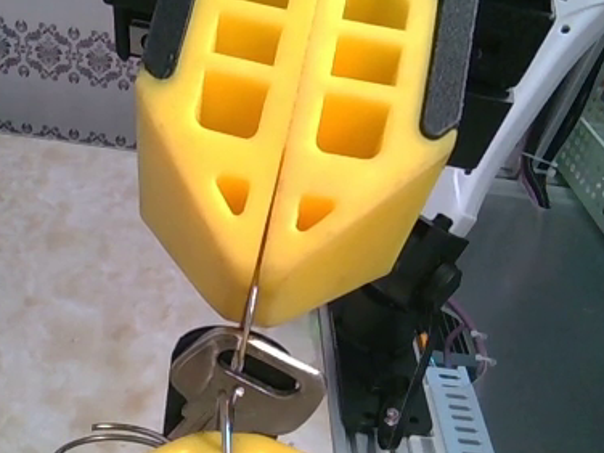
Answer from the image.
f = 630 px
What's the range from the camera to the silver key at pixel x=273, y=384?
0.114 m, roughly.
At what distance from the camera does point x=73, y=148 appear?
0.699 m.
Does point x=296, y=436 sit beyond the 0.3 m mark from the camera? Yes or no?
Yes.
